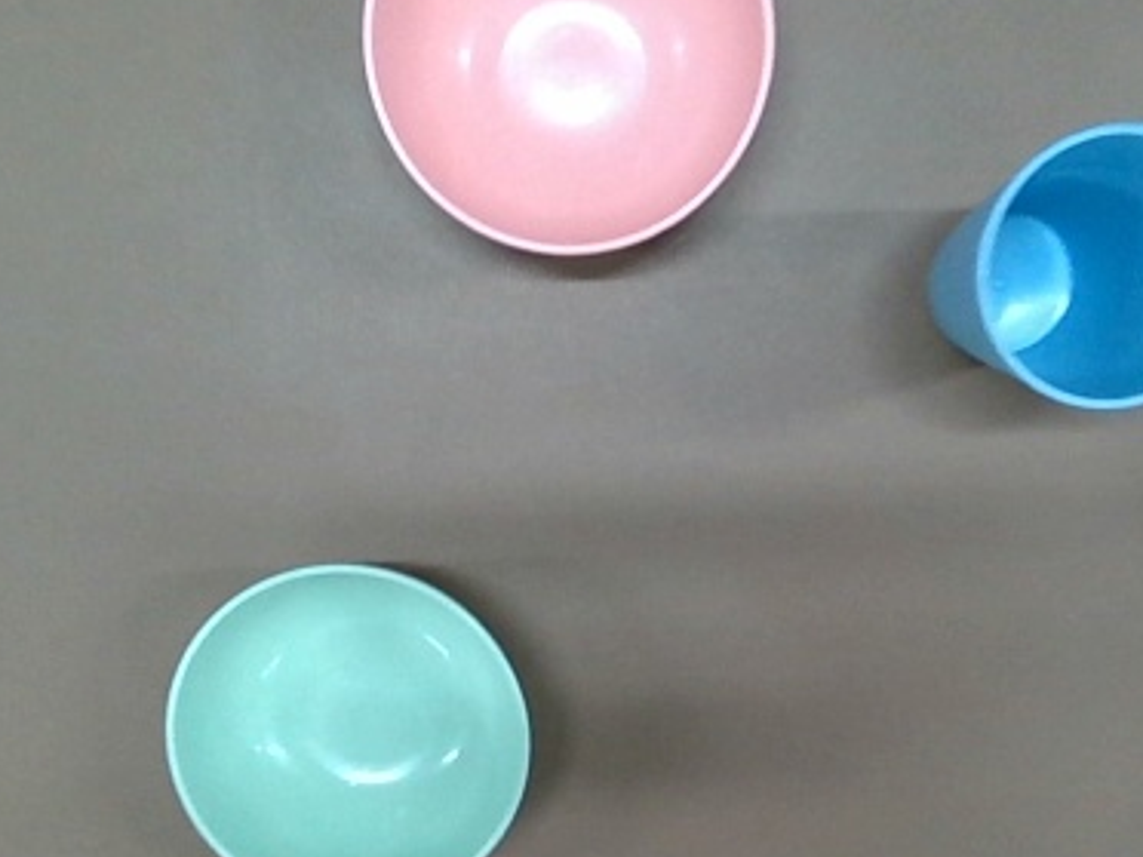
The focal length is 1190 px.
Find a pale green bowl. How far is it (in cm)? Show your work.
Location: (348, 738)
Endpoints: (167, 738), (530, 738)
Span in the image = 530 − 167 = 363 px
Actual span ≈ 13.6 cm
Distance from the camera = focal length × actual span / span in the image = 1190 × 13.6 / 363 = 44.6 cm
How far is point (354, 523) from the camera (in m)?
0.480
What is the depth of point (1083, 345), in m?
0.436
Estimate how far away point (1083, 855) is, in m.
0.508
